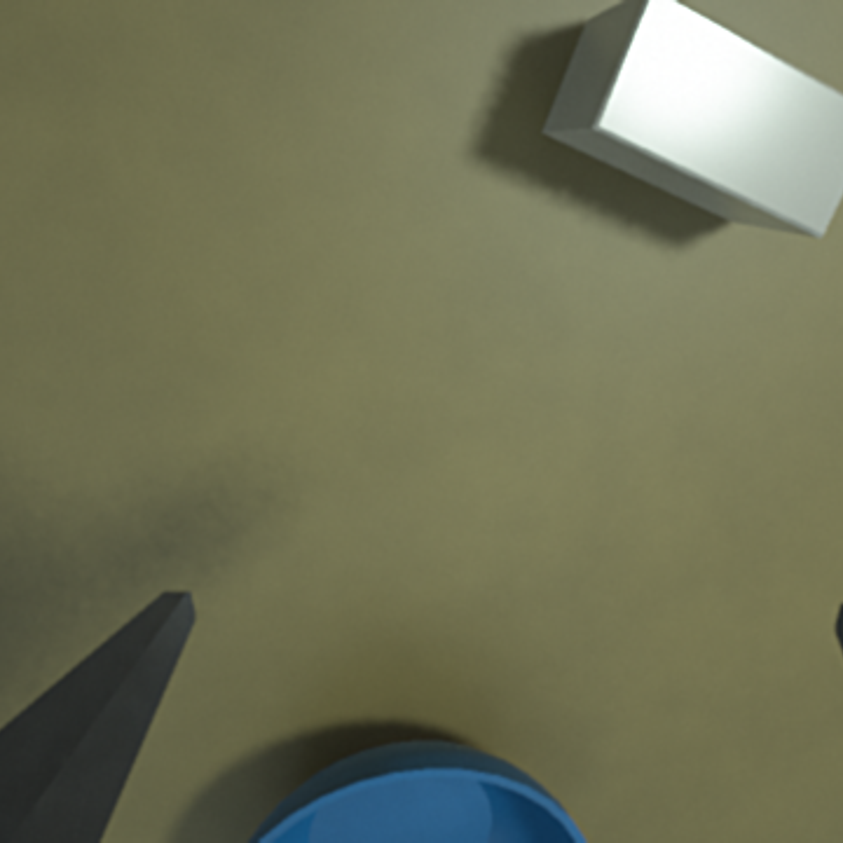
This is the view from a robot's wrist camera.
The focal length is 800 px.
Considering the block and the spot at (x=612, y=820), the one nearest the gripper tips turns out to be the block.
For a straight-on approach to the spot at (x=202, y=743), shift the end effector 10.6cm left and 15.5cm down.
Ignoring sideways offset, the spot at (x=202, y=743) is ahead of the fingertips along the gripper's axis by 10.8cm.
